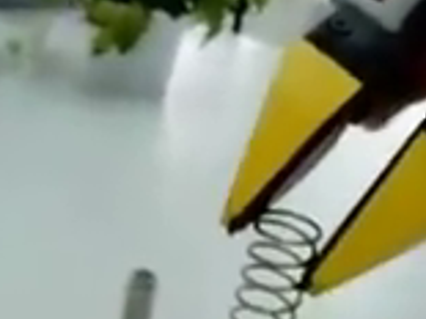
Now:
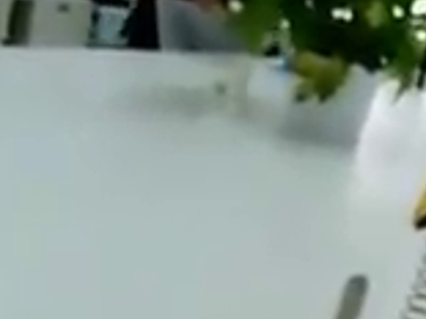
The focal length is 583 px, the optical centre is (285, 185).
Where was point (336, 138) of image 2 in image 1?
[142, 91]
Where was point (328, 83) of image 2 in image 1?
[128, 32]
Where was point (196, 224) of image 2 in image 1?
out of view
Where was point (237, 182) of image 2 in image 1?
[25, 153]
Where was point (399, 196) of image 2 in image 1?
[209, 152]
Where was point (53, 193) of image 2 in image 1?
out of view
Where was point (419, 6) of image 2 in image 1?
out of view
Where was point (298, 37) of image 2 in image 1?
out of view
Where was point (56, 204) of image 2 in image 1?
out of view
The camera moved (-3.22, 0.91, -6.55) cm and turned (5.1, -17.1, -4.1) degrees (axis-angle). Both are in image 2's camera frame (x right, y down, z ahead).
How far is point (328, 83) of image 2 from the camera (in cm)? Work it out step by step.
In image 1: (128, 32)
Lens distortion: too large to triangulate
Depth by eye: about 85.9 cm
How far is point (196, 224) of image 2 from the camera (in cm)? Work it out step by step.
In image 1: out of view, so can't triangulate
Depth by eye: about 50.4 cm
